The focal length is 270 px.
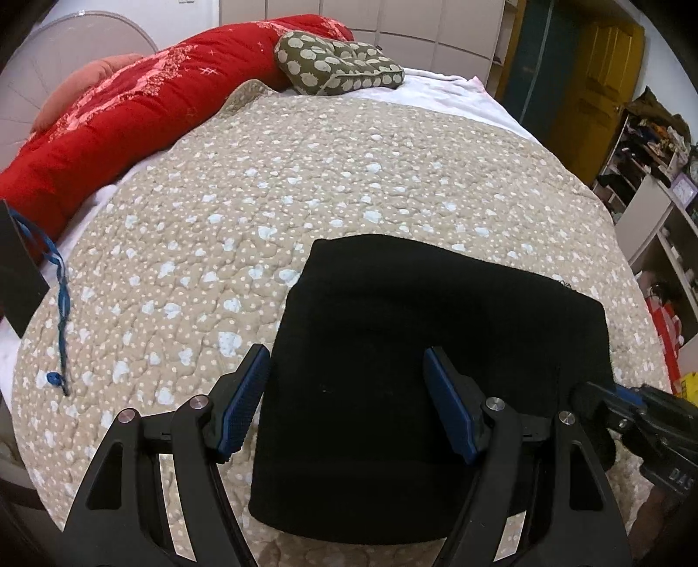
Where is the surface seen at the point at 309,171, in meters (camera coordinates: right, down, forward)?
(-0.040, -0.131, 0.283)

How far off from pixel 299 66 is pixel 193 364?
62.3cm

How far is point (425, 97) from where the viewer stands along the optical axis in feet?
1.990

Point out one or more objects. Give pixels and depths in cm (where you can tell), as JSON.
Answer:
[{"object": "red quilt", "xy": [121, 126]}, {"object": "beige quilted bedspread", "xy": [283, 183], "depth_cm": 26.3}, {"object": "black pants", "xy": [378, 385], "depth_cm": 11.7}, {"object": "blue cord", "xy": [61, 305]}, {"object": "olive dotted pillow", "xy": [336, 65], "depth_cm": 46.5}]

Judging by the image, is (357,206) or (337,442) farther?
(357,206)

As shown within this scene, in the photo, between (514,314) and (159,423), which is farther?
(514,314)

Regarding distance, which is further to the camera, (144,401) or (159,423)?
(144,401)

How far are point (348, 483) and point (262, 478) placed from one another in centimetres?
3.8

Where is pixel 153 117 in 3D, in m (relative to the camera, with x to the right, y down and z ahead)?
(-0.301, -0.265, 0.278)

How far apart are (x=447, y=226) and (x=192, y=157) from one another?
34.3 centimetres

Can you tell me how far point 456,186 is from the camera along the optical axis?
0.943ft

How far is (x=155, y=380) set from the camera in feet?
0.440

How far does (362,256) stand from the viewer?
0.157m

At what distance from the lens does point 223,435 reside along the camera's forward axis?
62mm

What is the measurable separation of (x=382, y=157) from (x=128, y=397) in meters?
0.356

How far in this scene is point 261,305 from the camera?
0.572ft

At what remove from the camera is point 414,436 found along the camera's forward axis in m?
0.103

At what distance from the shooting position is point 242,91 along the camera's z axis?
0.413 meters
